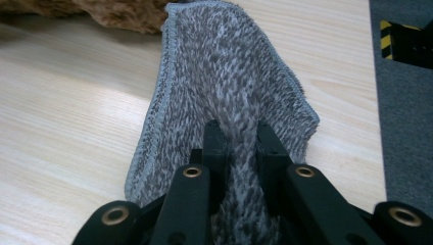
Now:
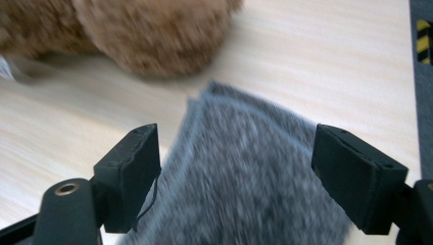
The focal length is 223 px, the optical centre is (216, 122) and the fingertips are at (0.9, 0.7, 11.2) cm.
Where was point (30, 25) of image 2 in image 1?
out of view
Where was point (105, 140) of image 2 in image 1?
[81, 93]
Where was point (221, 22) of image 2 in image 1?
out of view
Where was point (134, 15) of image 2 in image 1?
out of view
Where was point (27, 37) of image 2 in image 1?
out of view
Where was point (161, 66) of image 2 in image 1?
[137, 17]
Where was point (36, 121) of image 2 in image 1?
[5, 79]
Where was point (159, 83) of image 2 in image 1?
[136, 44]
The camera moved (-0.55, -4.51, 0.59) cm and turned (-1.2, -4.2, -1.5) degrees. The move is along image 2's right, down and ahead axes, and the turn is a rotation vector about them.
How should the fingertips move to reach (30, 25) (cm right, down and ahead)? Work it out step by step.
Match in image 1: out of view, so can't triangulate
Depth ≈ 18.2 cm
Right of the camera = (x - centre x) * depth / focal length = (30 - 216) * 18.2 / 223 = -15.2 cm
Down from the camera = (y - centre y) * depth / focal length = (25 - 122) * 18.2 / 223 = -7.9 cm
Offset = (right, down, depth) - fingertips = (-15.2, -7.9, 18.2) - (0.9, 0.7, 11.2) = (-16.1, -8.6, 7.0) cm
Between the fingers? no
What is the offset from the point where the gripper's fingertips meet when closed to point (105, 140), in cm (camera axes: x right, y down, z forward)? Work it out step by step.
Match in image 1: (81, 93)
Lens distortion: small
With the camera's turn undone = (81, 93) rotated by (1.2, 4.2, 1.5) degrees = (103, 86)
Shift in y = 86 - 140 = -54 px
Pixels from centre = 86 - 122 = -36 px
Depth = (focal length * move down - pixels from centre * move ahead) / shift = (223 * (-4.51) - (-36) * 0.59) / (-54) = (-1005.73 - (-21.24)) / (-54) = -984.49 / (-54) = 18.2 cm
Right of the camera = (x - centre x) * depth / focal length = (105 - 216) * 18.2 / 223 = -9.1 cm
Down from the camera = (y - centre y) * depth / focal length = (140 - 122) * 18.2 / 223 = 1.5 cm
Offset = (right, down, depth) - fingertips = (-9.1, 1.5, 18.2) - (0.9, 0.7, 11.2) = (-10.0, 0.8, 7.0) cm
Between the fingers? no
